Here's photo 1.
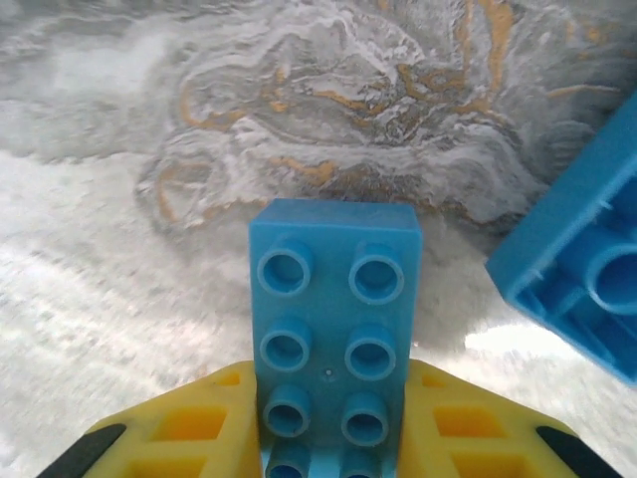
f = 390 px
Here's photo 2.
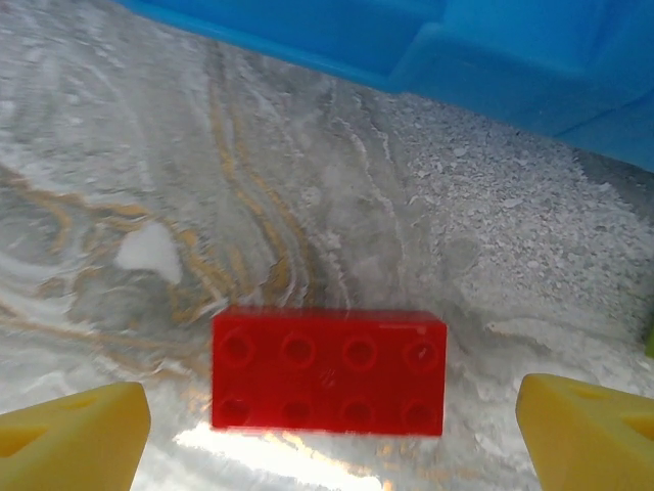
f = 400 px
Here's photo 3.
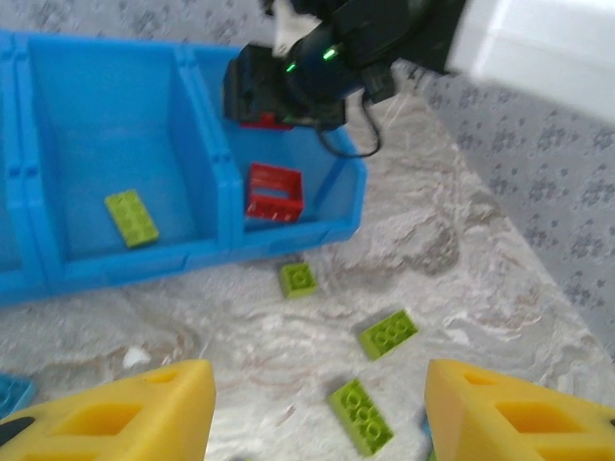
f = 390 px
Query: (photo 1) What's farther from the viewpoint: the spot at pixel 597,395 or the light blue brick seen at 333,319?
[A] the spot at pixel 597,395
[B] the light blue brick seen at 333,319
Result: [A] the spot at pixel 597,395
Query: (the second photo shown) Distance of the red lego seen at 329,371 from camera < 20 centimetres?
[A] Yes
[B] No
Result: [A] Yes
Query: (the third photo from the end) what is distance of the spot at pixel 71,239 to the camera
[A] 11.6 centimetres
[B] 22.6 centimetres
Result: [A] 11.6 centimetres
